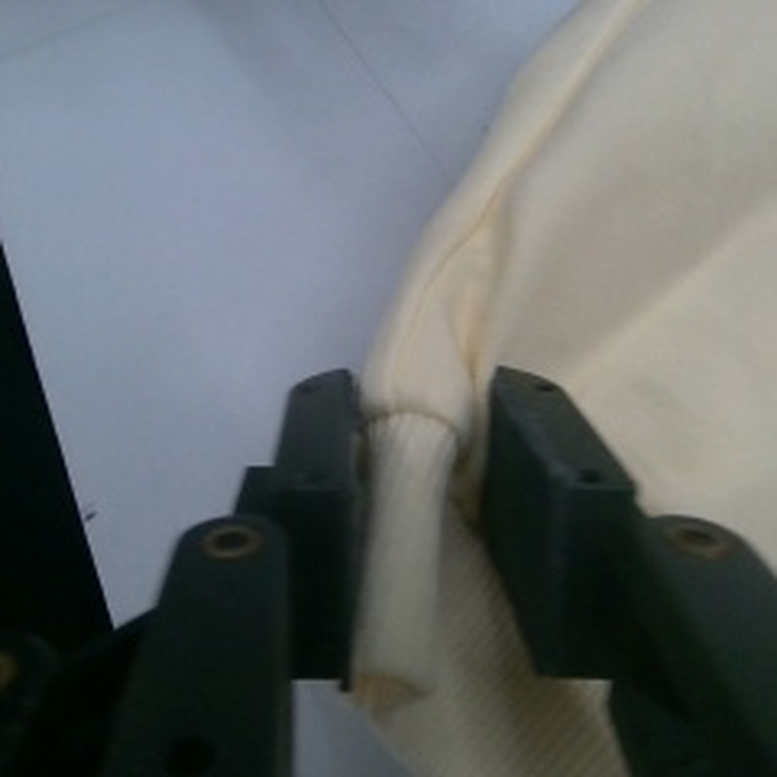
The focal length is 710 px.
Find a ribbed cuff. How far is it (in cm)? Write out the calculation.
Location: (409, 438)
Opposite edges: (396, 705), (414, 414)
Size in the image = sqrt((414 - 396)**2 + (705 - 414)**2) = 292 px
Physical size ~ 3.4 cm
Depth = focal length * physical size / size in the image = 710 * 3.4 / 292 = 8.3 cm
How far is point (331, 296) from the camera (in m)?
0.167
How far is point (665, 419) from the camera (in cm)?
11.1
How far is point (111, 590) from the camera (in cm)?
14.4
